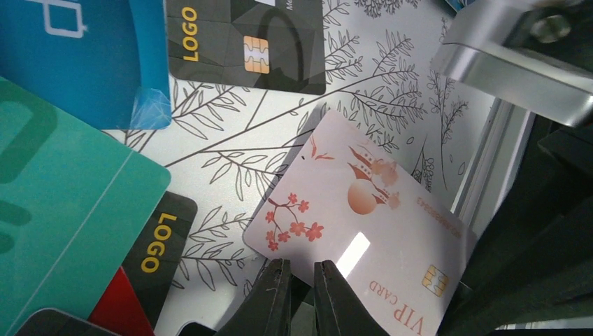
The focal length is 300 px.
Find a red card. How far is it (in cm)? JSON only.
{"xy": [118, 313], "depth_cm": 7.2}
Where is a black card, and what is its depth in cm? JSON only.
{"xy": [245, 42], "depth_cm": 9.3}
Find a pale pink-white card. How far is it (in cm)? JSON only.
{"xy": [349, 213], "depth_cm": 10.4}
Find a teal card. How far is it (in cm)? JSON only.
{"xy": [83, 187], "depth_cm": 6.8}
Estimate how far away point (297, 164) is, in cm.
10.0
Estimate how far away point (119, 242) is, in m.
0.072
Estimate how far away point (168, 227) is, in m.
0.079
